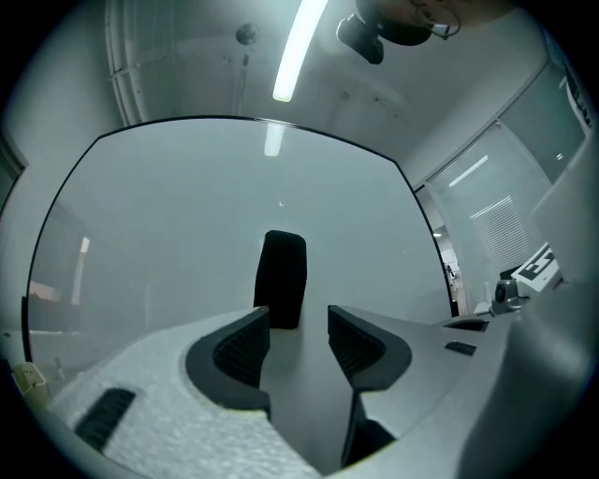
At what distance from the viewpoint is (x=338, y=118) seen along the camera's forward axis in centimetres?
166.5

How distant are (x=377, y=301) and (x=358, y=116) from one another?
2.480m

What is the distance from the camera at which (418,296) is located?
245mm

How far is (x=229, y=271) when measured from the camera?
0.533 feet

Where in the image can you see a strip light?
(294, 50)

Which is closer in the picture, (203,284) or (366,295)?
(203,284)

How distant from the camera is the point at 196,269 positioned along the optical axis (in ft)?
0.491

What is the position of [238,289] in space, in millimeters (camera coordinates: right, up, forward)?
(-76, -62, 158)

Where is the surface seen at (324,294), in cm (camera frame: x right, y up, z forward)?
(3.3, -7.8, 18.9)

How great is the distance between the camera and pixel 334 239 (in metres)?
0.229

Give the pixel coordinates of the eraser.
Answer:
(282, 278)

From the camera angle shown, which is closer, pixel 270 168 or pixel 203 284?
pixel 203 284

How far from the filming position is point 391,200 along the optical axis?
1.113 ft

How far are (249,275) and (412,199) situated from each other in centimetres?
52.7

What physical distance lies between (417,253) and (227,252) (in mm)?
410

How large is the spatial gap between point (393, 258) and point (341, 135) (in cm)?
242.2

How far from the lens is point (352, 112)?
5.152 feet

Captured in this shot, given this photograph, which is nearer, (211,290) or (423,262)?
(211,290)

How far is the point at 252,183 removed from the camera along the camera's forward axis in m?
0.222
